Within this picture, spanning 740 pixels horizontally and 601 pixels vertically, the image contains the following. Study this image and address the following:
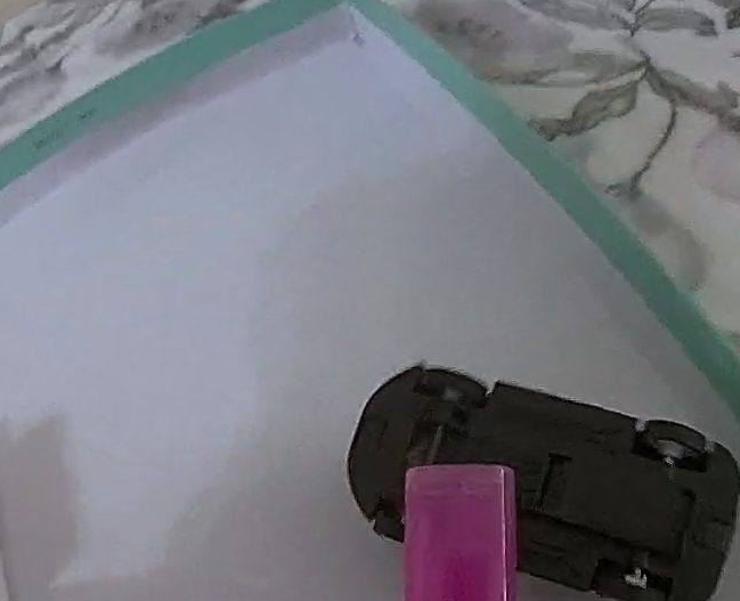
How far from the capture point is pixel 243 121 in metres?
0.249

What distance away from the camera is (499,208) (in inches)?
7.72

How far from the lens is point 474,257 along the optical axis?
187mm

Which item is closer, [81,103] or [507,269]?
[507,269]

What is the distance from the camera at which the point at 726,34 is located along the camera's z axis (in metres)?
0.247

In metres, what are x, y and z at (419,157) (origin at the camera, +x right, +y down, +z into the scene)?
(0.014, -0.045, 0.217)

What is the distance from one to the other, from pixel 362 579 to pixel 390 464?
0.100 feet

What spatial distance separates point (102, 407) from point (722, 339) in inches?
6.19

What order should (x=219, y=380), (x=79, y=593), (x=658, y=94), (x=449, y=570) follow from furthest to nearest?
(x=658, y=94)
(x=219, y=380)
(x=79, y=593)
(x=449, y=570)

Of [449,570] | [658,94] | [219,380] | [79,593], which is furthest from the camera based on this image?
[658,94]

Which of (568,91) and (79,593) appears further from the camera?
(568,91)

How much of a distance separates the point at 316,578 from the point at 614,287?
3.83 inches

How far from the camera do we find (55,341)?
206 millimetres

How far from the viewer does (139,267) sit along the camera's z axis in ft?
0.707

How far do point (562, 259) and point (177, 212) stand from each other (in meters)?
0.123

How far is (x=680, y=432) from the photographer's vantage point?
122 millimetres

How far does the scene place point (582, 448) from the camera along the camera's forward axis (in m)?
0.123

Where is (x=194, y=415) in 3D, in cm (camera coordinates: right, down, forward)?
(-4.5, 2.8, 17.6)

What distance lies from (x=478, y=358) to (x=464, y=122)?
0.264 ft

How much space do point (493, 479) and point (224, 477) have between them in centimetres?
7.6

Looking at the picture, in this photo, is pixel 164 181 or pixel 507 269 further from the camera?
pixel 164 181

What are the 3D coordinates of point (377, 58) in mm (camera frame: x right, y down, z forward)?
(1, -92, 254)

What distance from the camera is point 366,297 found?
0.612ft
